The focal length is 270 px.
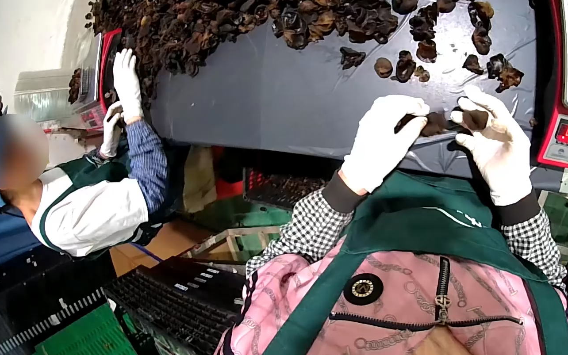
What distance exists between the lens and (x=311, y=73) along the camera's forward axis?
43.7 centimetres

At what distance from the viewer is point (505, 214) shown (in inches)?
10.88

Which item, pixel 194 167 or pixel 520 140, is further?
pixel 194 167

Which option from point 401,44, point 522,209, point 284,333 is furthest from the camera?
point 401,44

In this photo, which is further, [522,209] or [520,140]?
[522,209]

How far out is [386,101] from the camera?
0.342 metres

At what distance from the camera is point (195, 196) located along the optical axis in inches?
37.76

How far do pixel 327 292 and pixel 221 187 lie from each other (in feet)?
3.274

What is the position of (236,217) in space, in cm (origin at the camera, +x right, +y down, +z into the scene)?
(-29.9, 24.5, 166.6)

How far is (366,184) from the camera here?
34.8cm

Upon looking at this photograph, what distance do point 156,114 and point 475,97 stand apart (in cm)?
71.9

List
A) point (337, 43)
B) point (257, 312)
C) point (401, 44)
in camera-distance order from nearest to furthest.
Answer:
point (257, 312), point (401, 44), point (337, 43)

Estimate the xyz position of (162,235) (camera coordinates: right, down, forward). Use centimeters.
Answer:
(-106.7, 48.7, 215.0)

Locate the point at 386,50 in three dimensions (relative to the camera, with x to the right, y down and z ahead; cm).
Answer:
(15.1, -19.9, 36.6)

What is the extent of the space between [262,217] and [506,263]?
1426 mm

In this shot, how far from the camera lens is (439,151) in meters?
0.366

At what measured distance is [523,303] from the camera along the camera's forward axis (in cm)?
15.3

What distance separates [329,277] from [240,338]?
10.0cm

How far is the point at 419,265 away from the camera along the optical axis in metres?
0.208

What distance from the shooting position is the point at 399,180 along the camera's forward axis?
0.409 m

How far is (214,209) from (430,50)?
5.210 feet

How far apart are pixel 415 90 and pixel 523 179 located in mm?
210

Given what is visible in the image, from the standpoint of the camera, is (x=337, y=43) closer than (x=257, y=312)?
No
